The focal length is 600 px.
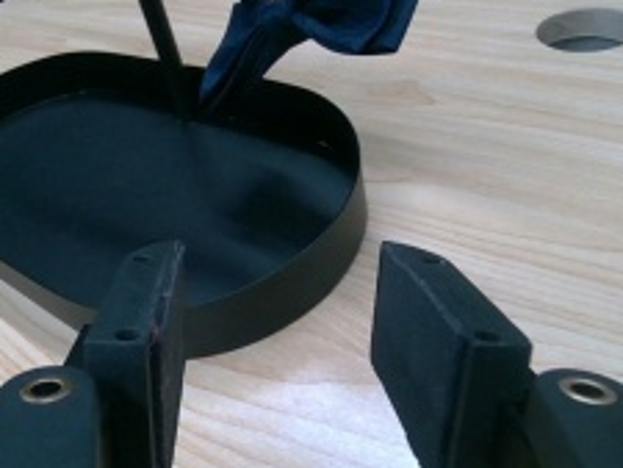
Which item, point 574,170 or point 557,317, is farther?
point 574,170

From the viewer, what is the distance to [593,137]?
0.287 metres

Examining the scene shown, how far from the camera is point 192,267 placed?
26.3 centimetres

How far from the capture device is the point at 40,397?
6.5 centimetres

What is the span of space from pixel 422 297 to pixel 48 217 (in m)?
0.270

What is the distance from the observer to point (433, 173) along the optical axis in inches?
11.29

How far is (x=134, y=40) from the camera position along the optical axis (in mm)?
463

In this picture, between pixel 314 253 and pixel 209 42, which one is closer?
pixel 314 253

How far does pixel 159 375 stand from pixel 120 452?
0.011 m

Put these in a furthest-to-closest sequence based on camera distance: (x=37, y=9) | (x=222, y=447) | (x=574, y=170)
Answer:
(x=37, y=9) > (x=574, y=170) > (x=222, y=447)

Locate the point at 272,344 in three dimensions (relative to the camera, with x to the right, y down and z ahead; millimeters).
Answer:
(-15, 42, 227)

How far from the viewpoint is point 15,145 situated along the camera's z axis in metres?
0.371

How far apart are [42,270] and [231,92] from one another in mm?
124

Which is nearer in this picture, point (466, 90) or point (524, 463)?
point (524, 463)

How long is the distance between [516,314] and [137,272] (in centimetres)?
16.6

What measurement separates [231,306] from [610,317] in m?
0.129

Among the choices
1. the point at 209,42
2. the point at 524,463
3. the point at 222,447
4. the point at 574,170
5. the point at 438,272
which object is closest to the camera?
the point at 524,463

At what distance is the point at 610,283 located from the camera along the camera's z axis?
0.743 feet

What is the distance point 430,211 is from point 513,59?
0.127 m

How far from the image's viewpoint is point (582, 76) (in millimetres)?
324

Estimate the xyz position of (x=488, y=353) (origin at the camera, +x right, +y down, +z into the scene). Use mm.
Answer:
(21, 14, 75)

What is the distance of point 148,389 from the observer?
7.1 cm

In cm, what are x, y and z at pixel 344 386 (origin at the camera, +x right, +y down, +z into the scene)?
(1.1, 5.3, 21.0)
